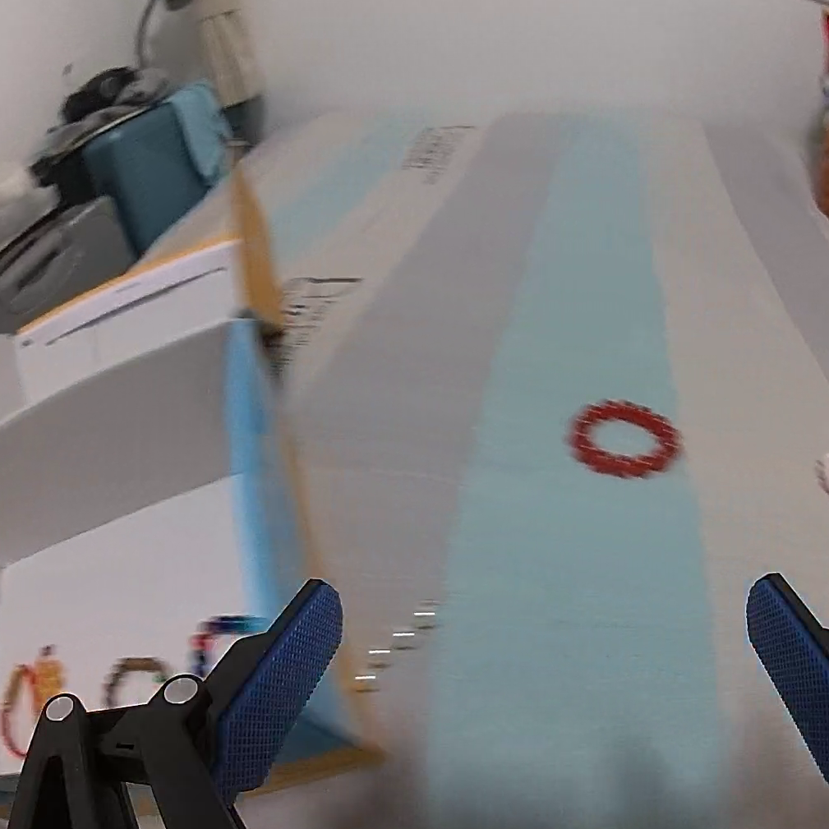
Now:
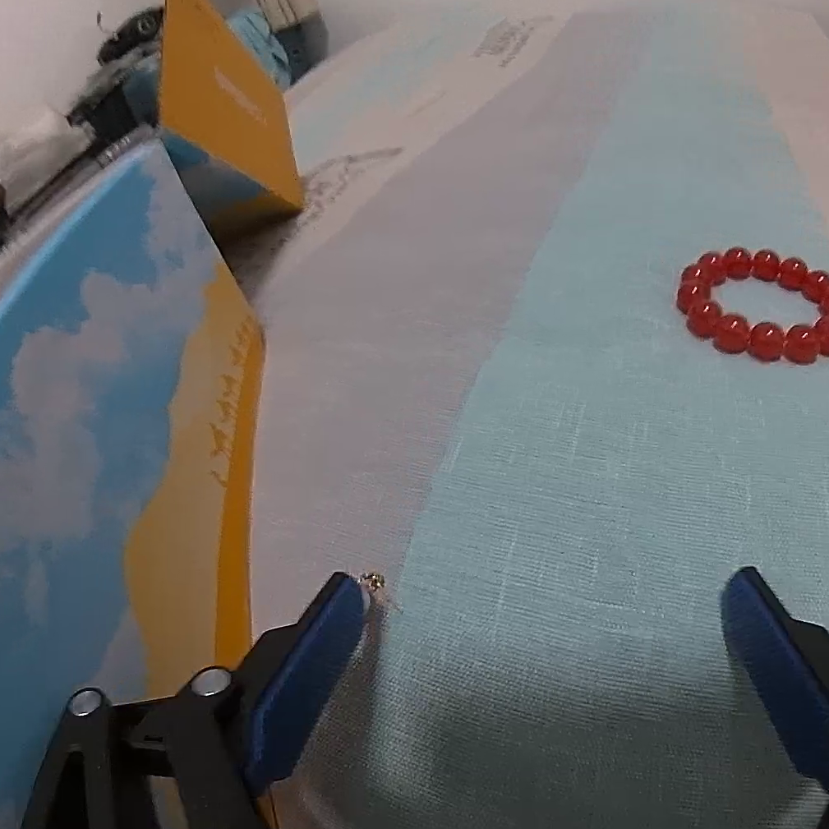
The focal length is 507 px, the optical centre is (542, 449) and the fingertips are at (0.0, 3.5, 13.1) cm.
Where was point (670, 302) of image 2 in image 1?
[565, 440]
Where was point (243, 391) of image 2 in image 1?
[301, 496]
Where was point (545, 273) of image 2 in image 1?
[487, 417]
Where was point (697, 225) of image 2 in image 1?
[584, 378]
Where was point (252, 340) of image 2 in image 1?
[295, 459]
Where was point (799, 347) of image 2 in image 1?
[643, 468]
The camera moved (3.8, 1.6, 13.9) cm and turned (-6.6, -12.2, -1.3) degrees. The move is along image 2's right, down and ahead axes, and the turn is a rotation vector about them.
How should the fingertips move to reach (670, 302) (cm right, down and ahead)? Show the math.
Match in image 1: (565, 440)
Lens distortion: too large to triangulate
Depth ≈ 19.3 cm
Right of the camera ≈ 5.2 cm
Down from the camera ≈ -5.9 cm
From the fingertips = (right, down, depth) - fingertips = (5.2, -5.9, 19.3) - (0.0, 3.5, 13.1) = (5.2, -9.4, 6.2) cm
Between the fingers? no
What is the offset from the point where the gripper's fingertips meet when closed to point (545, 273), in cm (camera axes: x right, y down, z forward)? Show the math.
Match in image 1: (487, 417)
Lens distortion: too large to triangulate
Depth ≈ 21.8 cm
Right of the camera ≈ 0.1 cm
Down from the camera ≈ -7.9 cm
From the fingertips = (right, down, depth) - fingertips = (0.1, -7.9, 21.8) - (0.0, 3.5, 13.1) = (0.1, -11.4, 8.7) cm
Between the fingers? no
